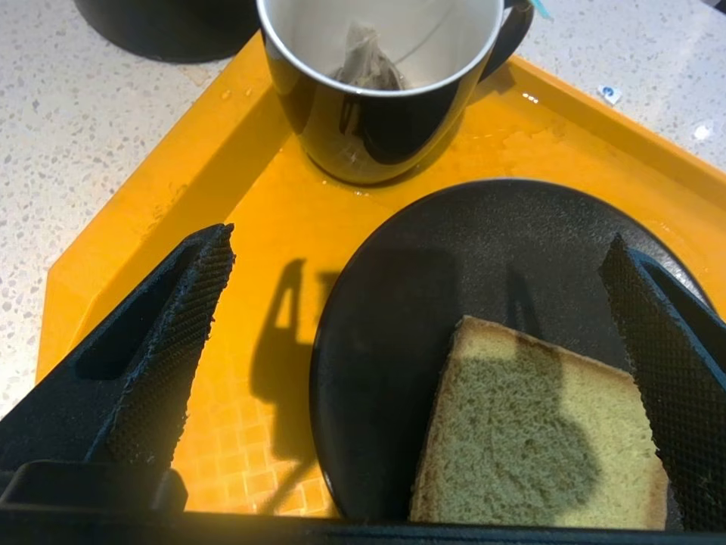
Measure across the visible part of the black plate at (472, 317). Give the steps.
Actual size ≈ 19.1 cm
Edges: (312, 426), (625, 215)
Size in the image = √((625 − 312)² + (426 − 215)²) = 377 px
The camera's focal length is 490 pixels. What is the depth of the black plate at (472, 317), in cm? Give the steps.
Distance from the camera = focal length × actual size ÷ size in the image = 490 × 19.1 ÷ 377 = 24.8 cm
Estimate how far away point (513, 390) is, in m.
0.216
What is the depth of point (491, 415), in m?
0.212
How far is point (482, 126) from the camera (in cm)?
28.6
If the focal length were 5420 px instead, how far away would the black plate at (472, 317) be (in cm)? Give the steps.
Distance from the camera = focal length × actual size ÷ size in the image = 5420 × 19.1 ÷ 377 = 274.6 cm
